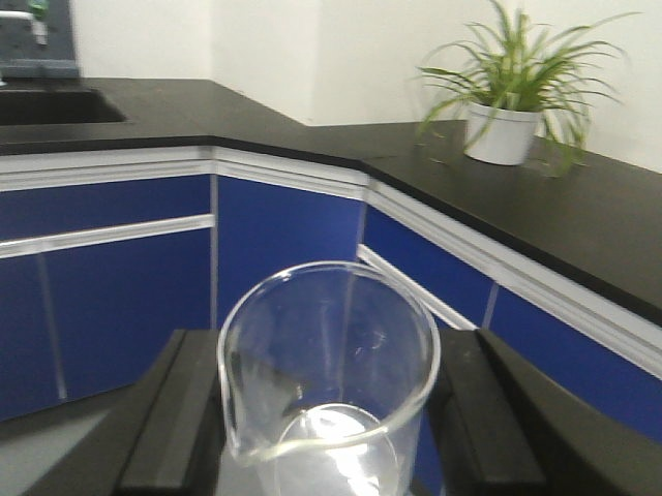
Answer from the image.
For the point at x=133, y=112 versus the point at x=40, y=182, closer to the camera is the point at x=40, y=182.
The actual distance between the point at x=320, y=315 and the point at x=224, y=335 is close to 3.1 cm.
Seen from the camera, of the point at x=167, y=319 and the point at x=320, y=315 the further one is the point at x=167, y=319.
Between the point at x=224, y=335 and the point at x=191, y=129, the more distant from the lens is the point at x=191, y=129.
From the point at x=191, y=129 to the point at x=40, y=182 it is 34.3 cm.
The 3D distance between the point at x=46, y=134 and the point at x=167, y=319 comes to 53.9 cm.
